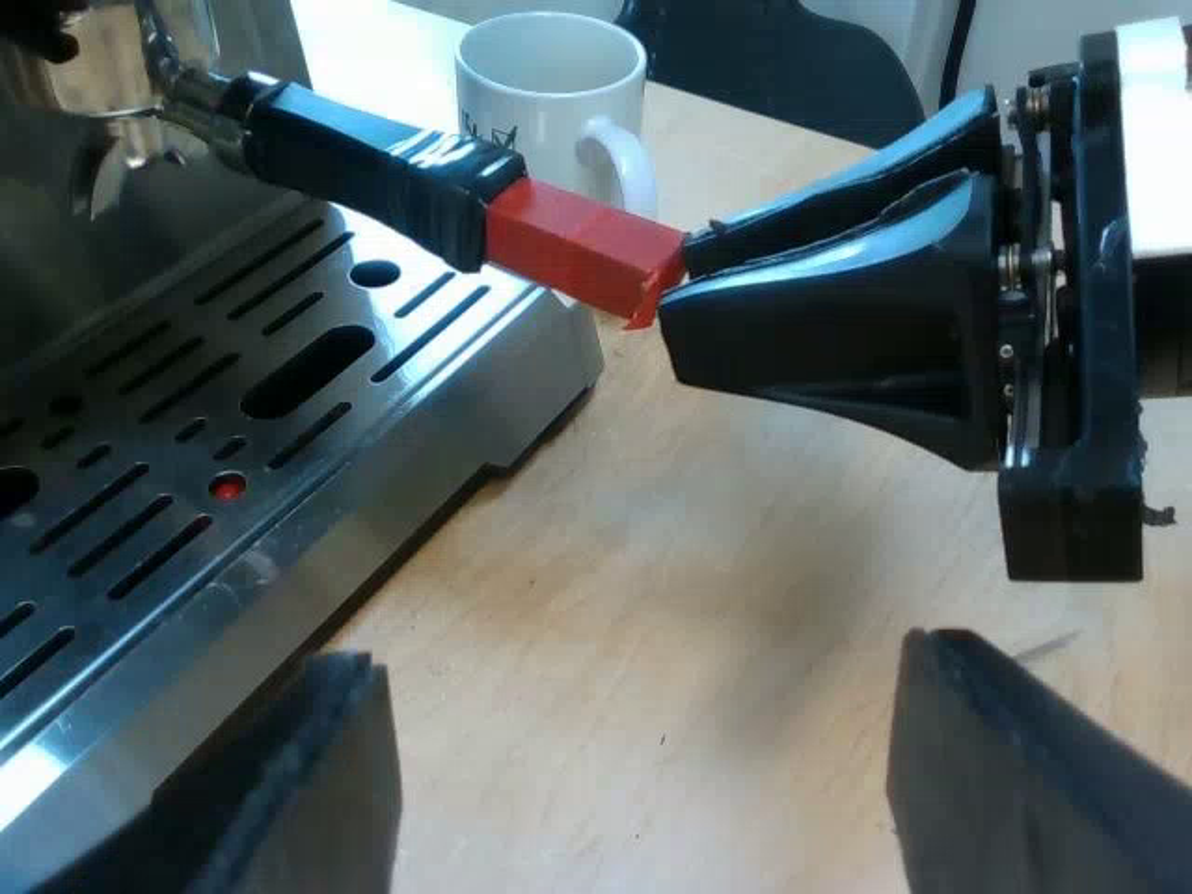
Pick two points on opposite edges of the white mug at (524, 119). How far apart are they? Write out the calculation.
Physical size ~ 7.6 cm
Edges: (461, 125), (641, 110)
Size in the image = sqrt((641 - 461)**2 + (125 - 110)**2) = 181 px
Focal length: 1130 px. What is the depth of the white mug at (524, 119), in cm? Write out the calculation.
Distance from the camera = focal length * physical size / size in the image = 1130 * 7.6 / 181 = 47.4 cm
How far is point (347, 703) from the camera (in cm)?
10.2
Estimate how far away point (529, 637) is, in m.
0.37
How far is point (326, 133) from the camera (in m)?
0.28
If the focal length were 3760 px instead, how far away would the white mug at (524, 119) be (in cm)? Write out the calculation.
Distance from the camera = focal length * physical size / size in the image = 3760 * 7.6 / 181 = 157.9 cm
